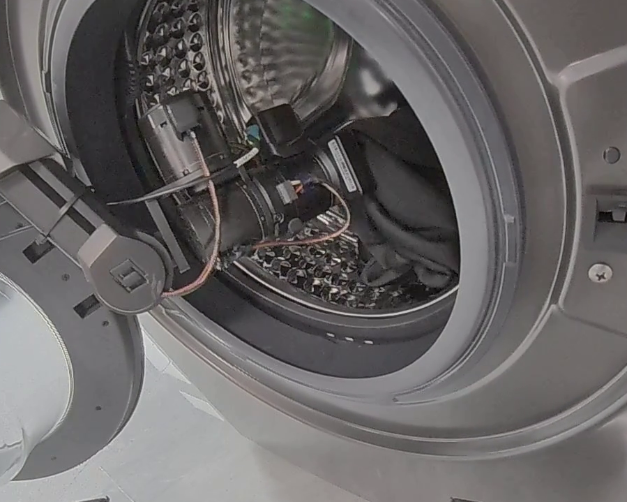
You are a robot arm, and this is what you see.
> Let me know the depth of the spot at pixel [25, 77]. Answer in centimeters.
22.0cm
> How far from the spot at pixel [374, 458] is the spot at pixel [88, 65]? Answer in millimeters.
408mm
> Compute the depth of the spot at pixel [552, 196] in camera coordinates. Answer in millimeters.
111mm
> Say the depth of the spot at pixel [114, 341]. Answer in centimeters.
34.8cm
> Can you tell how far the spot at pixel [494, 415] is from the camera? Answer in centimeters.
18.8cm
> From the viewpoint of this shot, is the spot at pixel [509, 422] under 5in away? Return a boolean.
false
